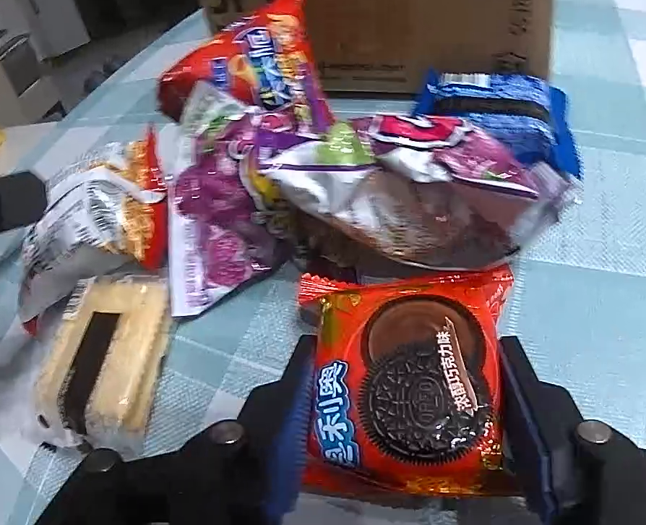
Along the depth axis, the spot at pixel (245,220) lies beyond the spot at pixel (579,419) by 7.2 centimeters.
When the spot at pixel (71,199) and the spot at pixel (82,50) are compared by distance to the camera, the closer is the spot at pixel (71,199).
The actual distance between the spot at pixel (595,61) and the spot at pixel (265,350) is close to 25.0 centimeters.
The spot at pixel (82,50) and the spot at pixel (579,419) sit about 324.5 centimeters from each other.
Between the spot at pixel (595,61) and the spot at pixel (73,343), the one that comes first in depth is the spot at pixel (73,343).
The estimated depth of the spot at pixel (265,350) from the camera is 15.1 centimeters.
